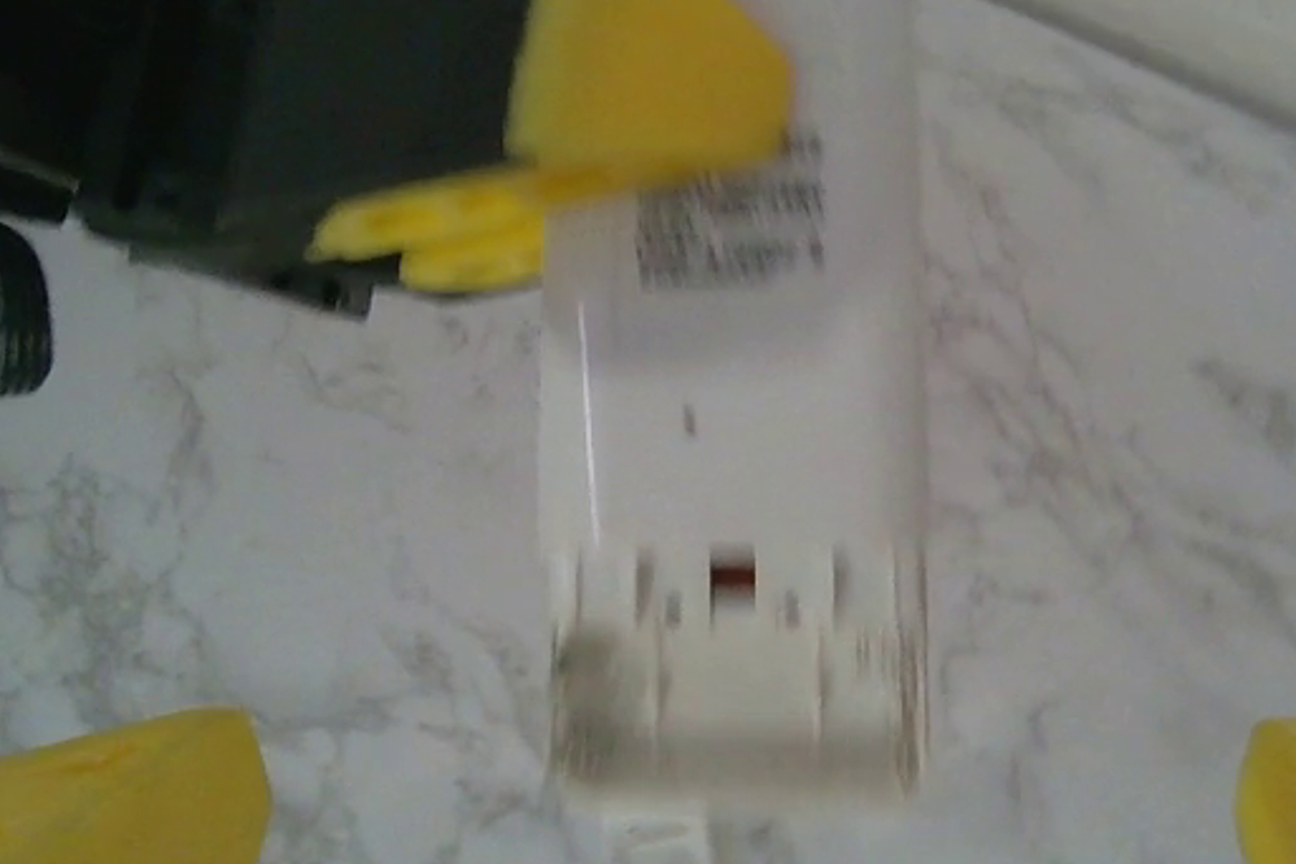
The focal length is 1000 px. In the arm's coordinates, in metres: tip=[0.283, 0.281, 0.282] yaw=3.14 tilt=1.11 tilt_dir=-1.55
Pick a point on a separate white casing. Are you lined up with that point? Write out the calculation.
Separate white casing: pixel (731, 319)
Spot straight below the gripper: below the image
Gap right in the image ~ -0.003 m
Gap up in the image ~ 0.060 m
Image right, in the arm's axes = (cos(yaw), sin(yaw)) = (cos(3.14), sin(3.14)) = (-1.000, 0.002)
Image up, in the arm's axes = (-sin(yaw), cos(yaw)) = (-0.002, -1.000)
Move = gap right * image right + gap up * image up = -0.003 * (-1.000, 0.002) + 0.060 * (-0.002, -1.000) = (0.003, -0.060) m
New position = tip + move = (0.283, 0.281) + (0.003, -0.060) = (0.286, 0.221) m
Distance to move = sqrt(0.003**2 + (-0.060)**2) = 0.060 m
Lined up (within 0.02 m)? 0.060 >= 0.02, so no
